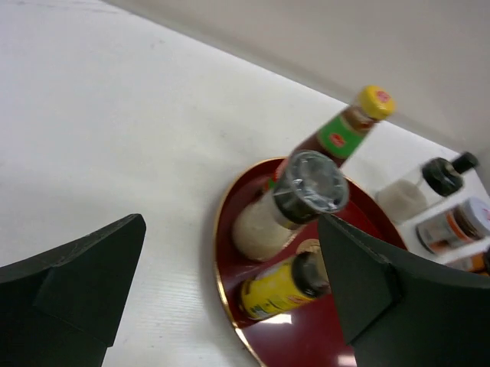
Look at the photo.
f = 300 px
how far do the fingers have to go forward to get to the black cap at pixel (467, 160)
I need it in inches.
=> ~7.9 in
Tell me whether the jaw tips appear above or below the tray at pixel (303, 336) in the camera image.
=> above
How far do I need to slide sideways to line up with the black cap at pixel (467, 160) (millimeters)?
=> right by 314 mm
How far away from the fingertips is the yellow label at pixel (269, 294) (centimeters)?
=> ~13.9 cm
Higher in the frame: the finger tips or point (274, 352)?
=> the finger tips
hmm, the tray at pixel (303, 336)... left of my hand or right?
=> right
